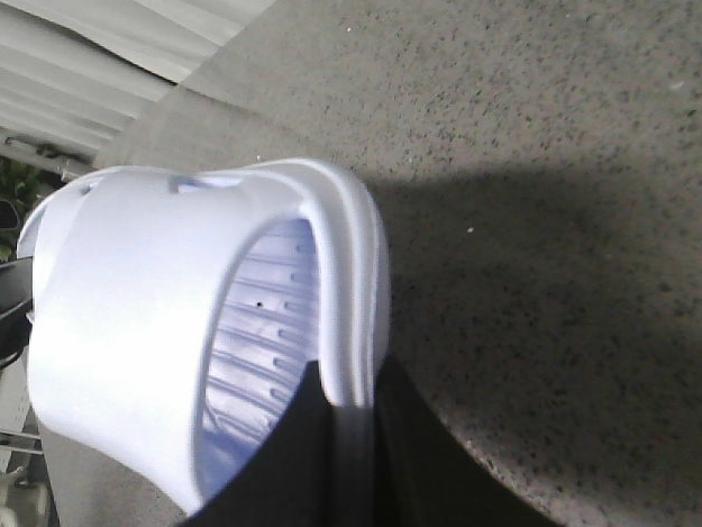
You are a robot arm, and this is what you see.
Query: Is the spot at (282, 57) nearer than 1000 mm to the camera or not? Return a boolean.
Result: true
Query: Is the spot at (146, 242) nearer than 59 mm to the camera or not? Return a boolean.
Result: false
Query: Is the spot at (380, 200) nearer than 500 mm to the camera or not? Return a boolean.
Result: true
